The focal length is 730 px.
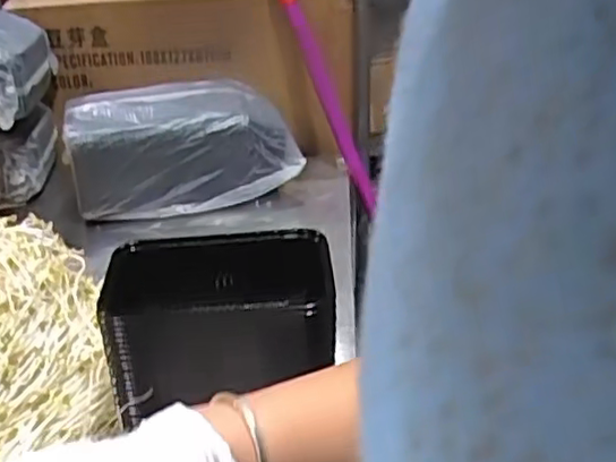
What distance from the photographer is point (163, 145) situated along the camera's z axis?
0.98m

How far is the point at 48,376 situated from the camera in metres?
0.65

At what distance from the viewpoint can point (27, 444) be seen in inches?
23.42

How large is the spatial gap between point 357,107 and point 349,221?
207 mm

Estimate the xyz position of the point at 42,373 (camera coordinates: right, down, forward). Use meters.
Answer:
(-0.249, 0.132, 0.647)

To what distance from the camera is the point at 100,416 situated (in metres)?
0.64

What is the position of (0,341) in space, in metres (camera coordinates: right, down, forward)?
(-0.282, 0.100, 0.635)

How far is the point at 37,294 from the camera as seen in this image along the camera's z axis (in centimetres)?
68.4

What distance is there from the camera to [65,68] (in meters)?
1.17

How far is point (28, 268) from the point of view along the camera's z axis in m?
0.69

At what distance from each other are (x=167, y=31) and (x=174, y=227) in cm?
31.0

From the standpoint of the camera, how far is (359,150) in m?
1.16

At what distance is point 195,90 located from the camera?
1091 millimetres

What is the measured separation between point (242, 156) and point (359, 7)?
0.888 ft

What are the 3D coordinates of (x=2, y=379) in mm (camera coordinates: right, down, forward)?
(-276, 133, 621)
